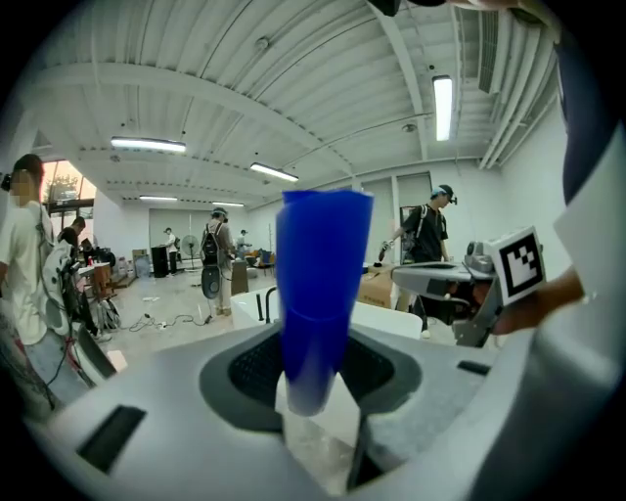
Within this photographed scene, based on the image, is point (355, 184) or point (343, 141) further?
point (355, 184)

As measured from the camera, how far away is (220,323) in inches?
68.96

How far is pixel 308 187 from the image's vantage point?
171.80 inches

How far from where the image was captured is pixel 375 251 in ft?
11.535

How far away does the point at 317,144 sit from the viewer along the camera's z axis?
7.541 feet

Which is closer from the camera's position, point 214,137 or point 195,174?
point 214,137

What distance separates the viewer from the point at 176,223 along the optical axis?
12.618 ft

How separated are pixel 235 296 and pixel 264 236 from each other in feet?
13.634

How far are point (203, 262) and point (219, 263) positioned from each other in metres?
0.267

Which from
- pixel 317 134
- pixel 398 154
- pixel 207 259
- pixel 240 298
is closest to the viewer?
pixel 240 298

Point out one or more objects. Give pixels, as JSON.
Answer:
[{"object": "bottle", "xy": [319, 294]}]

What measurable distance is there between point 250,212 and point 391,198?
486.8 cm

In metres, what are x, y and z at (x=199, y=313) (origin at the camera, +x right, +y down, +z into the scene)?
(-1.798, 0.991, 1.926)

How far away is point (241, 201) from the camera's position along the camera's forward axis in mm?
4764

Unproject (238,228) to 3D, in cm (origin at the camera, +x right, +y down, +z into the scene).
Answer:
(-263.7, -83.6, 495.5)

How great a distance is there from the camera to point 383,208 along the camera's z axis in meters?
3.301

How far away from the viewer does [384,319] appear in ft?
3.184

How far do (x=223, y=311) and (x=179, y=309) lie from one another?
900mm
